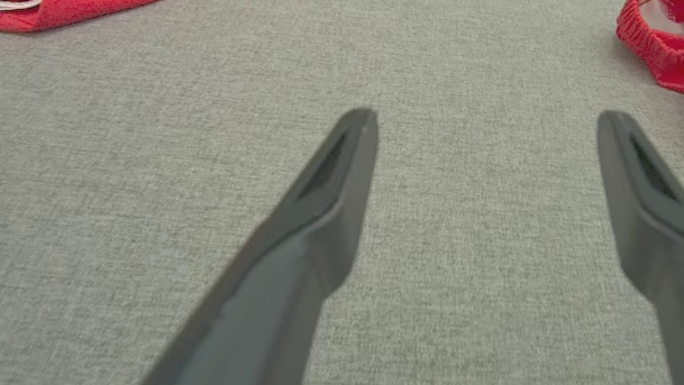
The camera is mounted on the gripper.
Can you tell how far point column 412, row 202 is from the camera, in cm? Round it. Looks like 22 cm.
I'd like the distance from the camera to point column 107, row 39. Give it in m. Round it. About 0.28 m from the camera.
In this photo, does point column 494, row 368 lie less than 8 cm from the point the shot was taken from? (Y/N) N
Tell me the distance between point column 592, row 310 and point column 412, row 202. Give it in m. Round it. Estimated: 0.08 m.
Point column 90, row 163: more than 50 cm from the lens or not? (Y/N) N
